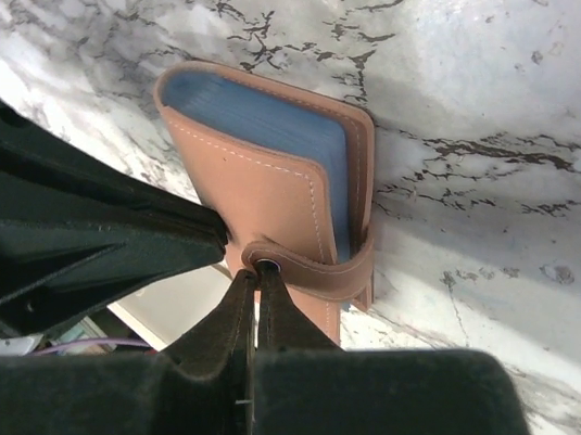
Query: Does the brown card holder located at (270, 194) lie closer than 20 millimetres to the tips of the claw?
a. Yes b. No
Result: b
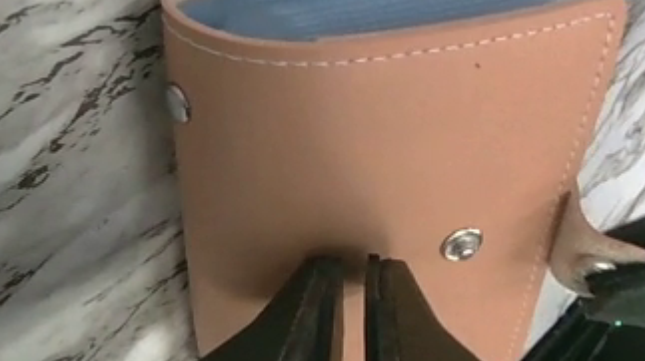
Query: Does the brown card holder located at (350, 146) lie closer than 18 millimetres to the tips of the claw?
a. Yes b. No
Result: b
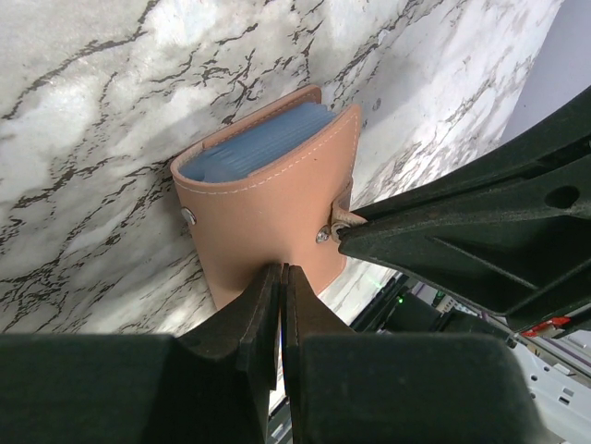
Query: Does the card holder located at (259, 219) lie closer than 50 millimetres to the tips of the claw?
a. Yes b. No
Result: a
